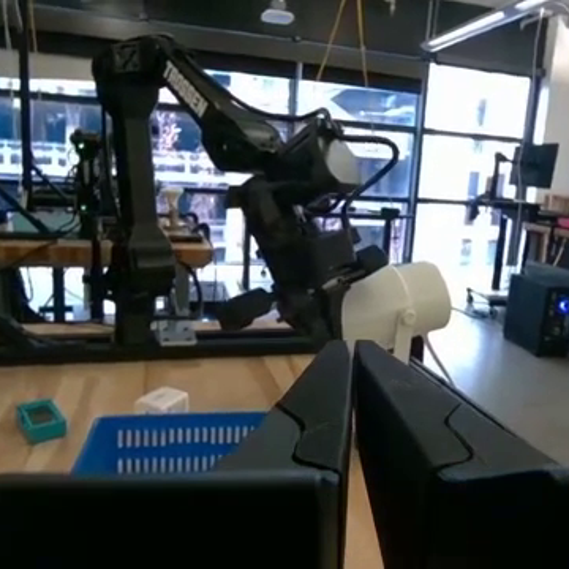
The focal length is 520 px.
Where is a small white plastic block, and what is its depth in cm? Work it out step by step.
Pixel: (165, 400)
Edge pixels: (136, 400), (187, 400)
Apparent size = 187 - 136 = 51 px
True size ≈ 5.1 cm
Depth = focal length * true size / apparent size = 520 * 5.1 / 51 = 52.0 cm
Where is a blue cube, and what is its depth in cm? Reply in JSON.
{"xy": [38, 416], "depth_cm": 52.8}
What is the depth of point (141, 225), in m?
0.674
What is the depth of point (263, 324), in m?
0.847
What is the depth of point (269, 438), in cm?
6.6
